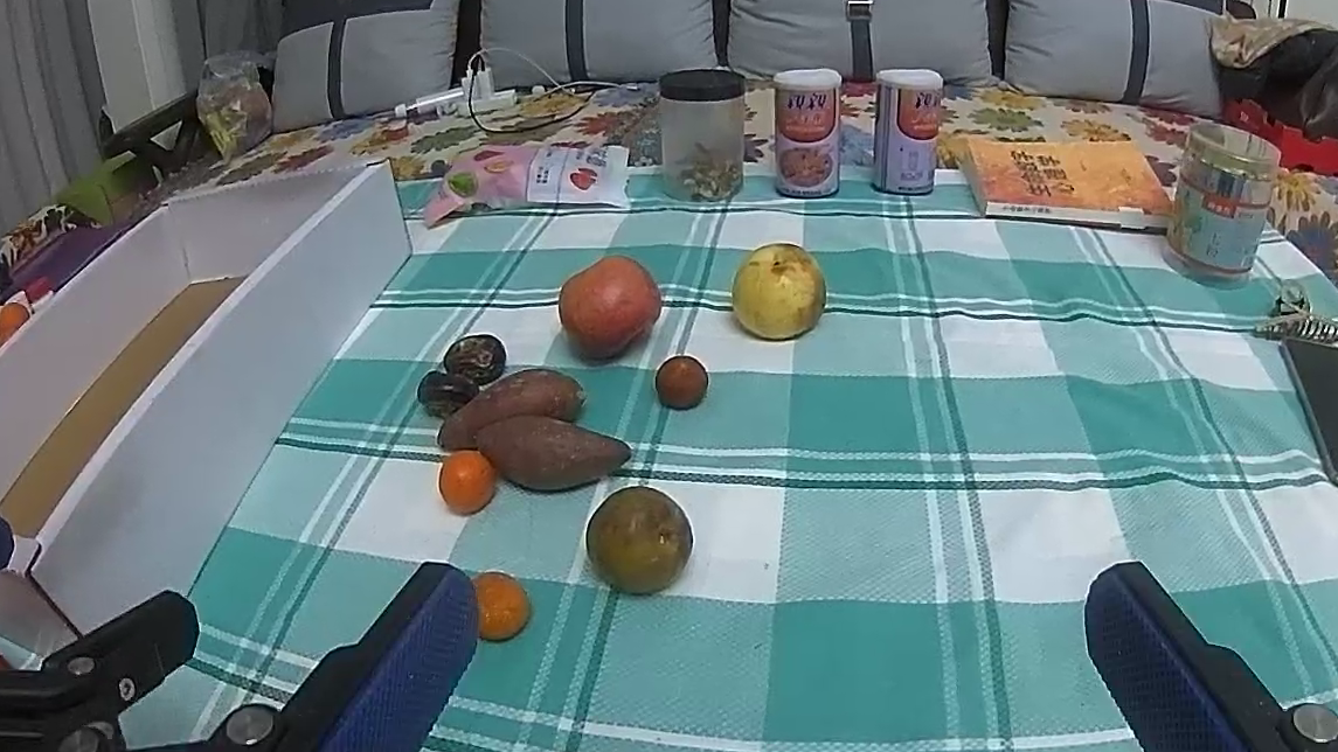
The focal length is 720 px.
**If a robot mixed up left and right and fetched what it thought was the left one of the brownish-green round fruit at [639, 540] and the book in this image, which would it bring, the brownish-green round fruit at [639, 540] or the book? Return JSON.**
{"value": "the book"}

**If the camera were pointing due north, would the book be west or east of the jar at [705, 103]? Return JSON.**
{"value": "east"}

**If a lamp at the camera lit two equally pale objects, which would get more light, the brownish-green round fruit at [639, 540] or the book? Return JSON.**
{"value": "the brownish-green round fruit"}

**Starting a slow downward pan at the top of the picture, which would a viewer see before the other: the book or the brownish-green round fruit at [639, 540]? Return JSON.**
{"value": "the book"}

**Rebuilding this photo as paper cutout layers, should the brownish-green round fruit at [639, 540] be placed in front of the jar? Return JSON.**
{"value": "yes"}

